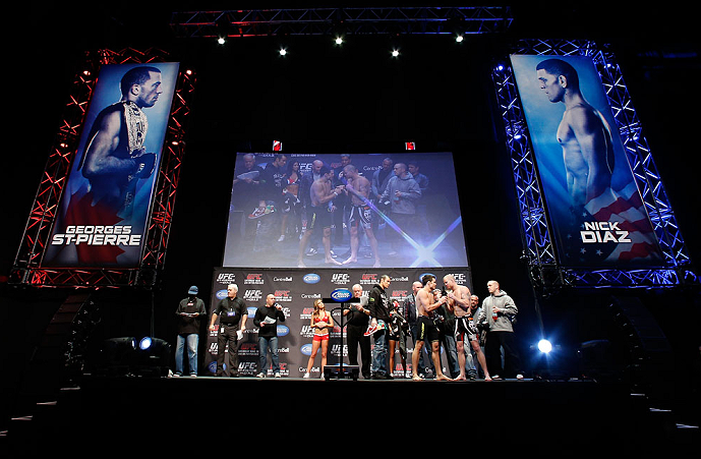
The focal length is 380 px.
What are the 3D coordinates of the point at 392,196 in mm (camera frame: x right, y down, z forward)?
(1285, -1002, 11602)

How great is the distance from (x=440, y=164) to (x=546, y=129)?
10.2ft

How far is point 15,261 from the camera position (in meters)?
8.68

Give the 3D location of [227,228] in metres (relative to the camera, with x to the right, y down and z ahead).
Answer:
(-3.68, -0.03, 11.24)

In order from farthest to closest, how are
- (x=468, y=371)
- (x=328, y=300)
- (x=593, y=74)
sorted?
(x=593, y=74) > (x=468, y=371) > (x=328, y=300)

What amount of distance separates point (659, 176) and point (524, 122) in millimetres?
3604

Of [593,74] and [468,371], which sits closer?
[468,371]

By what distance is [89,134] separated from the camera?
10393 millimetres

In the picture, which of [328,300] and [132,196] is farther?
[132,196]

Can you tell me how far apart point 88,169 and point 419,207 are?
926 centimetres

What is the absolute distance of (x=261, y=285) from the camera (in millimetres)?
10514

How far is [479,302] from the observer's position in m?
10.8

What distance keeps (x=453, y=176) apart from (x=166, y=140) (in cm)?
858

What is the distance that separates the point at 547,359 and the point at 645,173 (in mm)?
5747

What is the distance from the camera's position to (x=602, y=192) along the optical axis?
9805mm

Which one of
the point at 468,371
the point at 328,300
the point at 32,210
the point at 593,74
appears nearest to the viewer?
the point at 328,300

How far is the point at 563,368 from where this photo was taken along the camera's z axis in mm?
8299

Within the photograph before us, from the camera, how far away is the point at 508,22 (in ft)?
34.4

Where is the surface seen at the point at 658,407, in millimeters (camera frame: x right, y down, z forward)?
(5612, 3242, 6863)

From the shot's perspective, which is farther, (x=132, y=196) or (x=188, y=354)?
(x=132, y=196)

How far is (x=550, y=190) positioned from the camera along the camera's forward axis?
32.4 ft

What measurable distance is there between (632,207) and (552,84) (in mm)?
4232

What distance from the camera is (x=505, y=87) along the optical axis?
11689 millimetres
